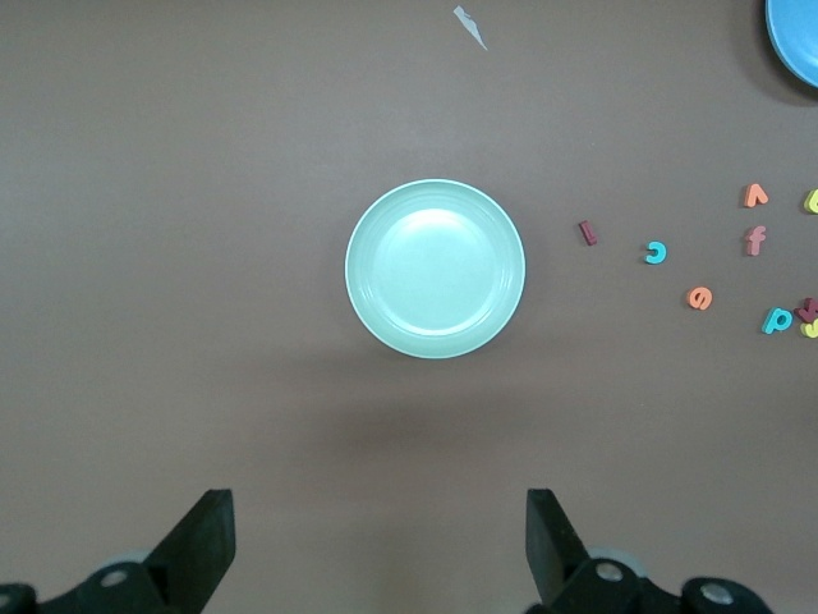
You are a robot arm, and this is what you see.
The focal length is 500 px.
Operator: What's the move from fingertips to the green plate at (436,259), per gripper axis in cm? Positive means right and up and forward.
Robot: (+4, +9, +40)
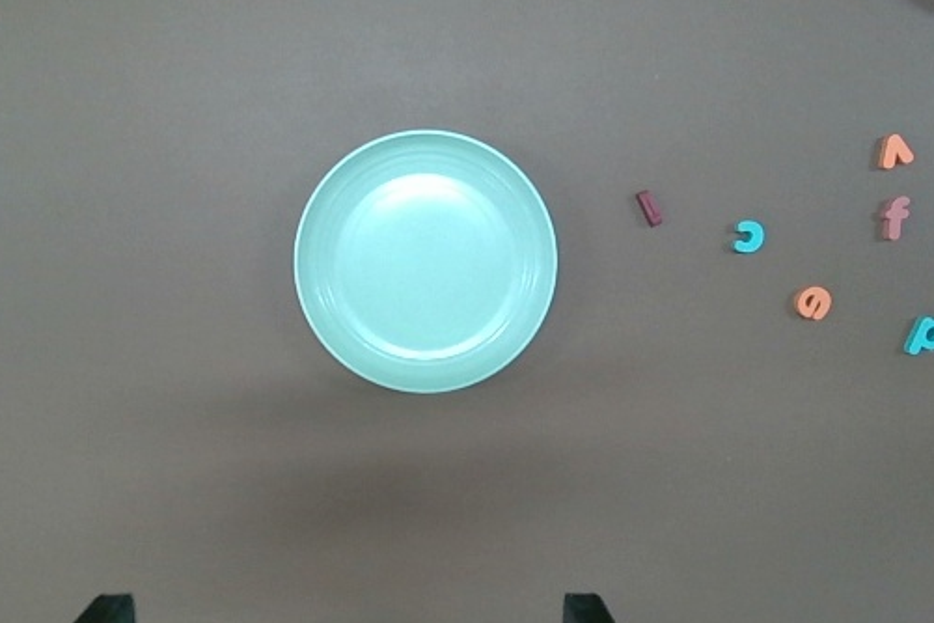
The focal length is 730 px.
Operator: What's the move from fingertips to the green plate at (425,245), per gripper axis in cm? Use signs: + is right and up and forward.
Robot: (+3, +10, +40)
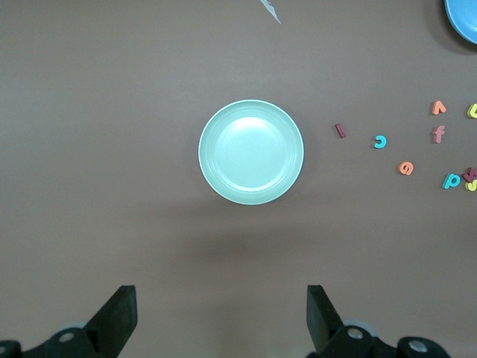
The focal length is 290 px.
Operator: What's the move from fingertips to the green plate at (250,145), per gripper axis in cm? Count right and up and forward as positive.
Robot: (+3, +10, +40)
